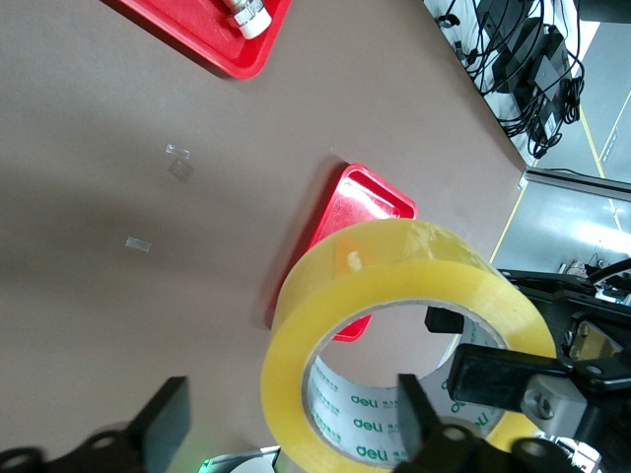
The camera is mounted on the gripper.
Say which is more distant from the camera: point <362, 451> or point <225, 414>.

Point <225, 414>.

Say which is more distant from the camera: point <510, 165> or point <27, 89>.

Point <510, 165>.

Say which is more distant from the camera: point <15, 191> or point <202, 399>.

Point <202, 399>.

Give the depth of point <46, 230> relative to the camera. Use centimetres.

43.0 centimetres.

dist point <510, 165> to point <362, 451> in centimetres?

114.0 centimetres.

